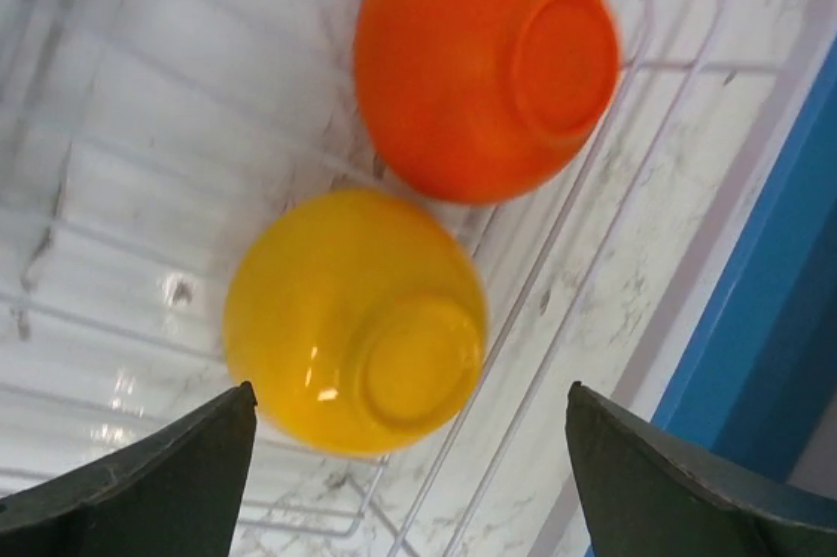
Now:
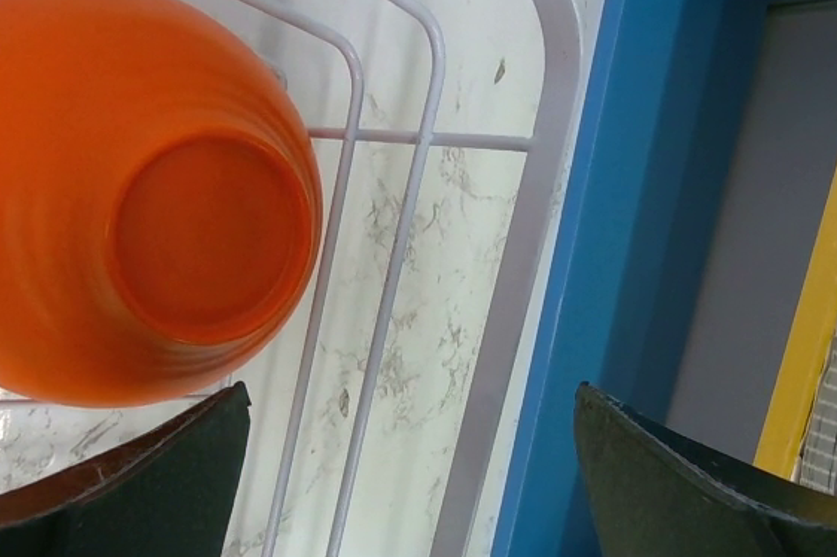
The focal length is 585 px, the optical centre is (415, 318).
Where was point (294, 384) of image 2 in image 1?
[517, 270]
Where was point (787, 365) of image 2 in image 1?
out of view
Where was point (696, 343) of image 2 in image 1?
out of view
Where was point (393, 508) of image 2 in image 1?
[552, 412]
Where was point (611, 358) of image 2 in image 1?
[763, 363]
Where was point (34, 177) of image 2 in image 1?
[495, 21]
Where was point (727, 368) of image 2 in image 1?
out of view
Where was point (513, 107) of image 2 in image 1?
[733, 109]
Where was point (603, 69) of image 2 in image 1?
[820, 96]
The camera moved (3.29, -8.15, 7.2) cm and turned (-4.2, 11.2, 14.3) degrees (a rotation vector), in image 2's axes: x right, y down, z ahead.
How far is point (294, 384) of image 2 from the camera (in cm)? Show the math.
In image 1: (517, 270)
Lens distortion: small
Without the rotation = (517, 270) rotated by (4.2, -11.2, -14.3) degrees = (383, 218)
Parallax in y = 218 - 384 = -166 px
Pixels from centre = 218 - 318 = -100 px
Depth = (focal length * move down - pixels from centre * move ahead) / parallax = (585 * (-8.15) - (-100) * 7.2) / (-166) = (-4767.75 - (-720)) / (-166) = -4047.75 / (-166) = 24.4 cm
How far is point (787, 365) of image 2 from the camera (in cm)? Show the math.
In image 1: out of view, so can't triangulate
Depth by eye ~ 26.0 cm
